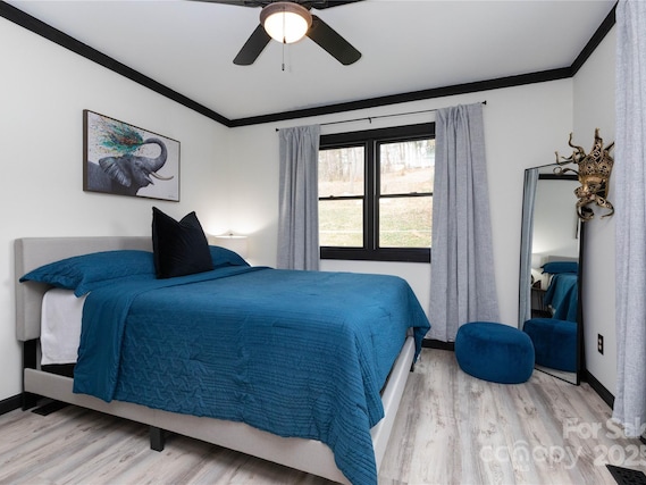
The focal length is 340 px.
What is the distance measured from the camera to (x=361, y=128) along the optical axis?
3706 millimetres

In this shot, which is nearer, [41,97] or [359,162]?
[41,97]

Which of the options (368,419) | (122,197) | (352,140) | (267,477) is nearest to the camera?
(368,419)

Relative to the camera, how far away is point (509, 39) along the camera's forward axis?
259 centimetres

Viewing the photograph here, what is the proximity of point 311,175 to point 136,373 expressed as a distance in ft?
8.64

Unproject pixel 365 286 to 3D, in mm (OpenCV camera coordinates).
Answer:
(266, 283, 2189)

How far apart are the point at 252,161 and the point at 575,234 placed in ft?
10.9

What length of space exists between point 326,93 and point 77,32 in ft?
6.87

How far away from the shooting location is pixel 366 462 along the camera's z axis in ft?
4.03

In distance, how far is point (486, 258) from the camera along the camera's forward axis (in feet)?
10.5

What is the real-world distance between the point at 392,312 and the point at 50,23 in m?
3.01

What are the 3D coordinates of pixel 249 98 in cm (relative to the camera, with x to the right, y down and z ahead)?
(-78, -152, 360)

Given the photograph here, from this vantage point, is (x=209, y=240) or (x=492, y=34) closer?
(x=492, y=34)

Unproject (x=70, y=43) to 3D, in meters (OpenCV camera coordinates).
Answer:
(-1.85, -1.46, 2.47)

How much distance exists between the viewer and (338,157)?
389 cm

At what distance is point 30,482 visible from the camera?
1.51 metres

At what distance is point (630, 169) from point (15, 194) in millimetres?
3565

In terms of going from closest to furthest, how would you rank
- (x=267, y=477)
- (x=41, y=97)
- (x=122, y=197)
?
(x=267, y=477) → (x=41, y=97) → (x=122, y=197)

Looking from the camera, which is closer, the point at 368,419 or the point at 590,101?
the point at 368,419

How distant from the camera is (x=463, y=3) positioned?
2.20 metres

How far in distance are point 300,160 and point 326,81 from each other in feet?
2.96

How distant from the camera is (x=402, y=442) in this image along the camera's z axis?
184 cm

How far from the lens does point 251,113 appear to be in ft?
13.2
